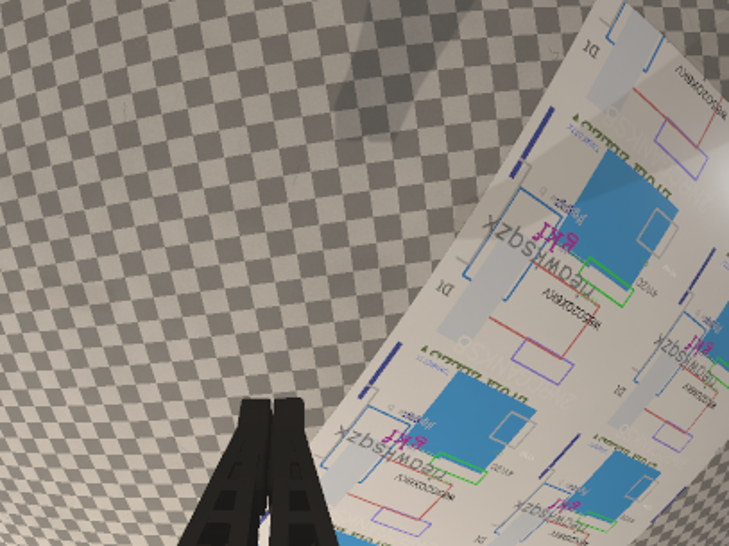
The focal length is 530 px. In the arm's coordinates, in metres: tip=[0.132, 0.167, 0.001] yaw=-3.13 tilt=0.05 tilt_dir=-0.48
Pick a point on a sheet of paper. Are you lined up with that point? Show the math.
Sheet of paper: pixel (574, 342)
Spot straight below the gripper: (286, 322)
Error right in the picture ≈ 0.116 m
Error up in the picture ≈ -0.012 m
Picture right, in the arm's axes = (cos(yaw), sin(yaw)) = (cos(-3.13), sin(-3.13)) = (-1.000, -0.012)
Picture up, in the arm's axes = (-sin(yaw), cos(yaw)) = (0.012, -1.000)
Move = error right × picture right + error up × picture up = 0.116 × (-1.000, -0.012) + (-0.012) × (0.012, -1.000) = (-0.116, 0.011) m
New position = tip + move = (0.132, 0.167) + (-0.116, 0.011) = (0.016, 0.178) m
Length of the move = √((-0.116)² + 0.011²) = 0.117 m
Lined up (within 0.02 m)? 0.117 ≥ 0.02, so no
